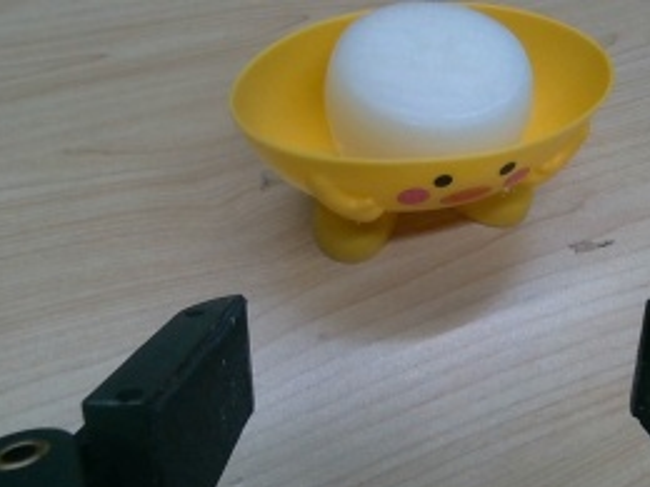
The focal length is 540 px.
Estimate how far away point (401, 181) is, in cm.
15.7
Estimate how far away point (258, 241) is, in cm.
20.3
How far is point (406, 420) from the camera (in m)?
0.172
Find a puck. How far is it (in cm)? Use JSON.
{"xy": [428, 78], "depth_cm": 16.0}
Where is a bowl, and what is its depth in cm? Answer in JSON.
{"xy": [286, 96], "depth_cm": 18.4}
